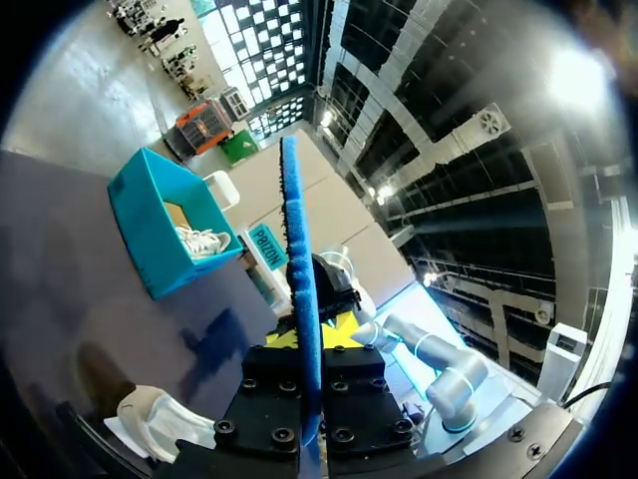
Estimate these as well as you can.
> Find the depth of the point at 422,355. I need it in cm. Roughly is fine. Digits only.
50
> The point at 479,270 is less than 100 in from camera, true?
No
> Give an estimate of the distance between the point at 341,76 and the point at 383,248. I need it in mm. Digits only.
6891
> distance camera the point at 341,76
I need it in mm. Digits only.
5675
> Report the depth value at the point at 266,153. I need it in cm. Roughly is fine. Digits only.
251
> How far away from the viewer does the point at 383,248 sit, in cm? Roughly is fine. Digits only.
229
